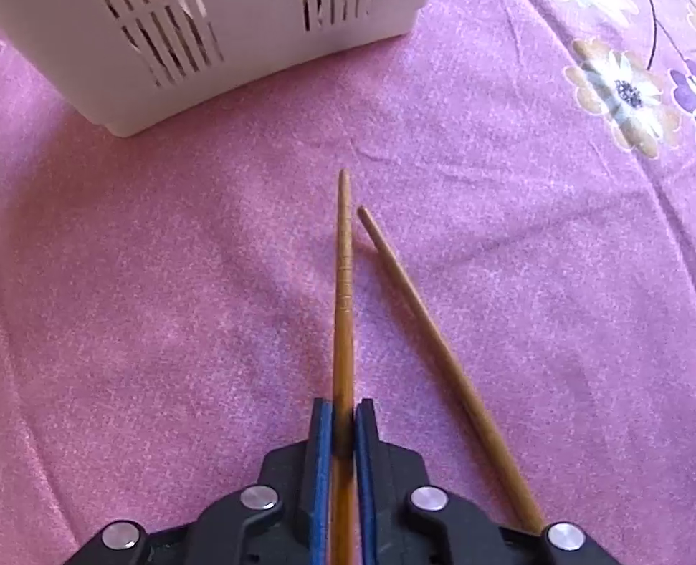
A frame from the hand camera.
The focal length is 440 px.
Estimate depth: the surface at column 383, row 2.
5.2in.

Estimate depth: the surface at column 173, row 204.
5.7in.

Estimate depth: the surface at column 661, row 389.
5.3in.

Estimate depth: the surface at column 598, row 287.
5.6in.

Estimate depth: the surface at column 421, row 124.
6.0in.

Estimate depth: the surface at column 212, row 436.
5.1in.

